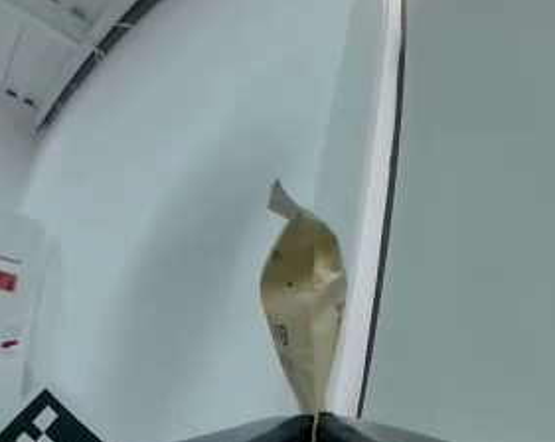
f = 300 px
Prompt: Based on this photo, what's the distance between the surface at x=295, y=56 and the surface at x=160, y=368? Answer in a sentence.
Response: The actual distance between the surface at x=295, y=56 and the surface at x=160, y=368 is close to 48.6 centimeters.

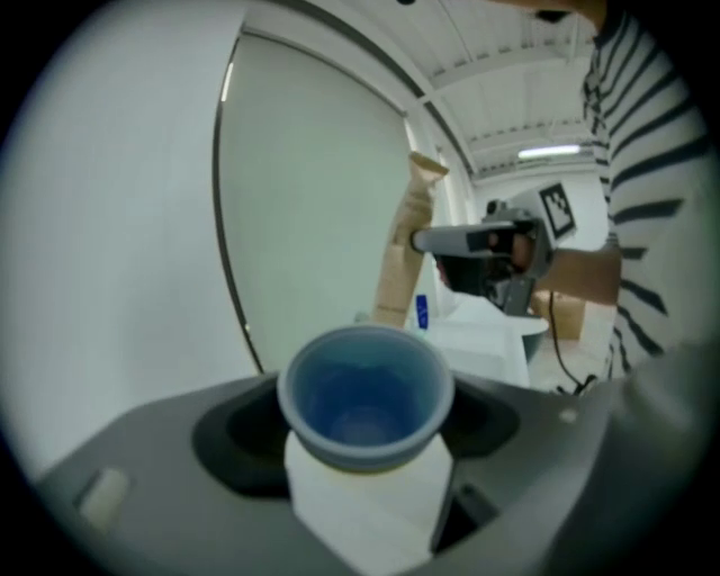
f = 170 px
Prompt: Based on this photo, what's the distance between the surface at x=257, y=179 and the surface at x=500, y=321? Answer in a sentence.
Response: The actual distance between the surface at x=257, y=179 and the surface at x=500, y=321 is close to 144.9 centimeters.

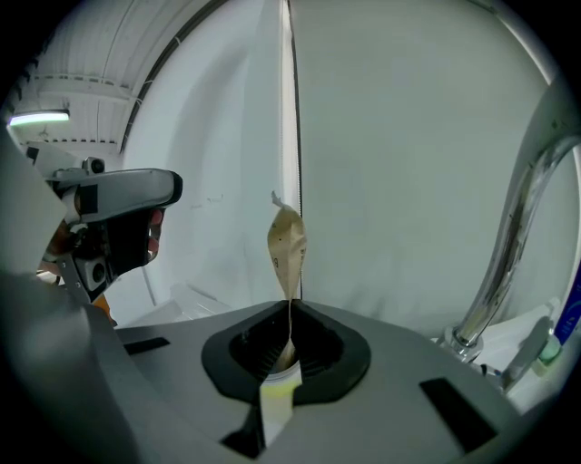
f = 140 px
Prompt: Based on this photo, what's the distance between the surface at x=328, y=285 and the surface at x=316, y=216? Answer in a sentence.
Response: The actual distance between the surface at x=328, y=285 and the surface at x=316, y=216 is close to 15.9 centimeters.

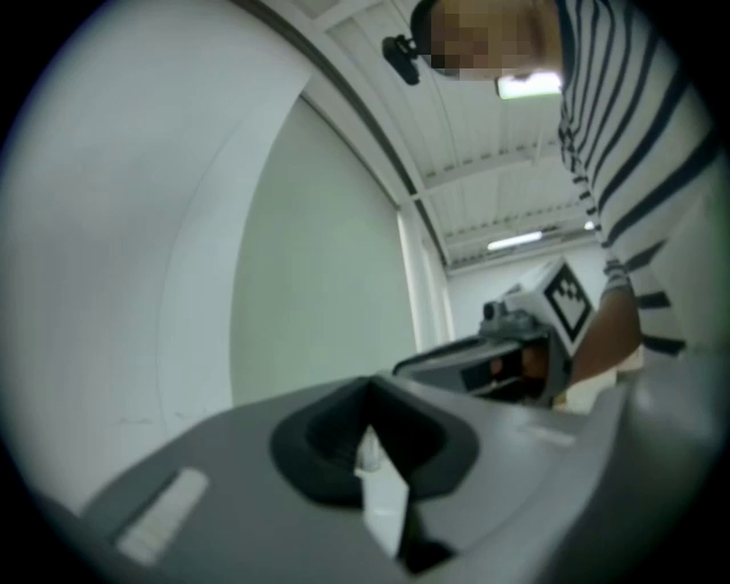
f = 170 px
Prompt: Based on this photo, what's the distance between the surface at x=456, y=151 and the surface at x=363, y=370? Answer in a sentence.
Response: The actual distance between the surface at x=456, y=151 and the surface at x=363, y=370 is close to 219.7 centimeters.

